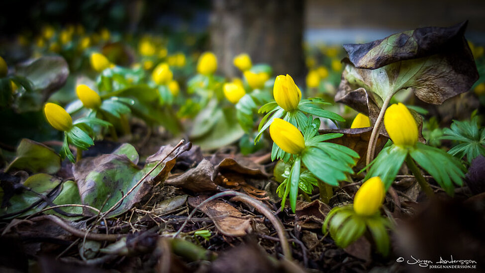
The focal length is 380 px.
<question>How far into the scene is the green stem at column 419, row 176, counting from the camera? Roughly is fine. Don't use digits.</question>
<answer>Eighteen centimetres.</answer>
<question>Depth reading at the flower stem at column 376, row 131? Roughly is fine. Don't use digits.</question>
<answer>Twenty centimetres.</answer>
<question>What's the distance between the green stem at column 419, row 176 and the point at column 326, row 165? Roughly is fine. Don't use digits.</question>
<answer>Five centimetres.</answer>
<question>So is the green leaf at column 35, row 158 further from the camera than 11 centimetres, would you say? True or false?</question>
<answer>True.</answer>
<question>Calculate the distance from the green leaf at column 35, row 158 to the flower stem at column 376, row 131. Roughly is fine. Don't use digits.</question>
<answer>Twenty-one centimetres.</answer>
<question>Which is closer to where the photo was taken from, the point at column 365, row 78 or the yellow flower bud at column 401, row 125?</question>
<answer>The yellow flower bud at column 401, row 125.</answer>
<question>Calculate the distance from the yellow flower bud at column 401, row 125 to the point at column 463, row 216. Roughly is fine. Don't use digits.</question>
<answer>Four centimetres.</answer>
